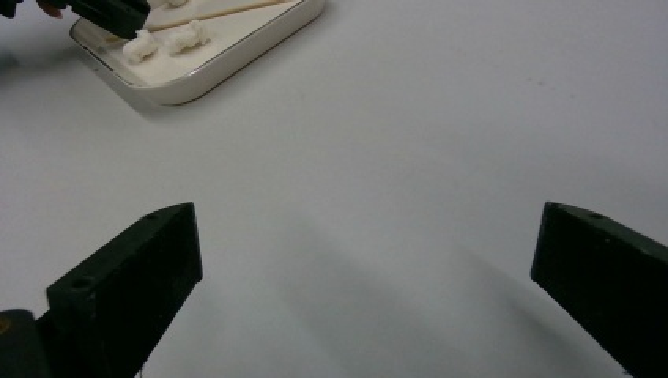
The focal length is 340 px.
Straight-line distance, the surface at 319,139 to the surface at 172,241: 9.7 cm.
From the lens, the surface at 429,25 is about 20.5 cm away.
A straight line from the surface at 369,340 to the surface at 345,192 would be 5.8 cm long.
The surface at 345,192 appears at a camera distance of 14.1 cm.
